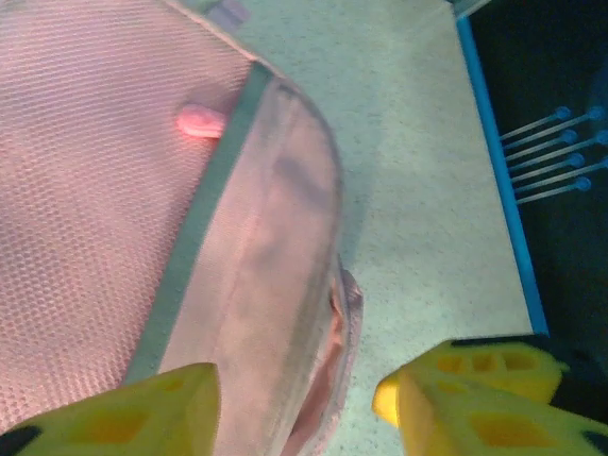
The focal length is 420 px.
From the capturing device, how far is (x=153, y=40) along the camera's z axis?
17.3 cm

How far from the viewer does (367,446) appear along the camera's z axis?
349 mm

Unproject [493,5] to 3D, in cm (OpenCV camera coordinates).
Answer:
(31.9, -37.4, 69.8)

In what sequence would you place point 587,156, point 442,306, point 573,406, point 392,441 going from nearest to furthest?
1. point 573,406
2. point 392,441
3. point 442,306
4. point 587,156

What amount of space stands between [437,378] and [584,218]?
25.45 inches

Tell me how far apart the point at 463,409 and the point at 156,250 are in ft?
0.409

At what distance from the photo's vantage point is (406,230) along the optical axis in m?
0.458

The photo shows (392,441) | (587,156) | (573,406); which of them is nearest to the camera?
(573,406)

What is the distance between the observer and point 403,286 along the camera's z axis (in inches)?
16.95

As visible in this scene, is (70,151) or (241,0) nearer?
(70,151)

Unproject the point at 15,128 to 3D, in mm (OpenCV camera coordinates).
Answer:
(-101, -35, 143)

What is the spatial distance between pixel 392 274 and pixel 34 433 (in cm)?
38.7

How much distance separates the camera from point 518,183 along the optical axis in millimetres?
670

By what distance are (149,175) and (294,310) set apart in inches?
3.06

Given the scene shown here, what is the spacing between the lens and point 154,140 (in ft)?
0.540

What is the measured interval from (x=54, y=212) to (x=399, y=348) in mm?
340

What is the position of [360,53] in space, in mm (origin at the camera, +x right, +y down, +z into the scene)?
(67, -205, 490)

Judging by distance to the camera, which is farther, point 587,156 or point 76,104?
point 587,156

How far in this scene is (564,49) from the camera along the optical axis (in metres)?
0.619

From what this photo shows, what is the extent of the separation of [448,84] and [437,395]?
613 mm

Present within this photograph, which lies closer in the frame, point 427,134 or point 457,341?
point 457,341

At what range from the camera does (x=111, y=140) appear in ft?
0.520

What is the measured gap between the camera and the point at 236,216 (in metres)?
0.165
